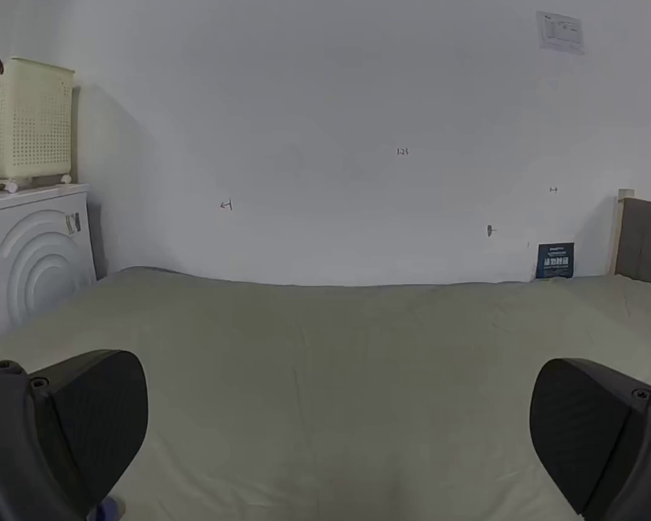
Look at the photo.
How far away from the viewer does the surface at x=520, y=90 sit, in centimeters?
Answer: 100.4 cm.
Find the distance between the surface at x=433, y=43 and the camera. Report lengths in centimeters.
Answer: 99.2 cm.
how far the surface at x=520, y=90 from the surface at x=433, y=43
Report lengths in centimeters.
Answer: 37.0 cm.
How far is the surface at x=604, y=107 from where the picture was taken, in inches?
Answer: 38.3 in.
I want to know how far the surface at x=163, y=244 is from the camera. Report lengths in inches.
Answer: 51.6 in.
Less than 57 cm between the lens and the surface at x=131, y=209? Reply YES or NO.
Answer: NO.
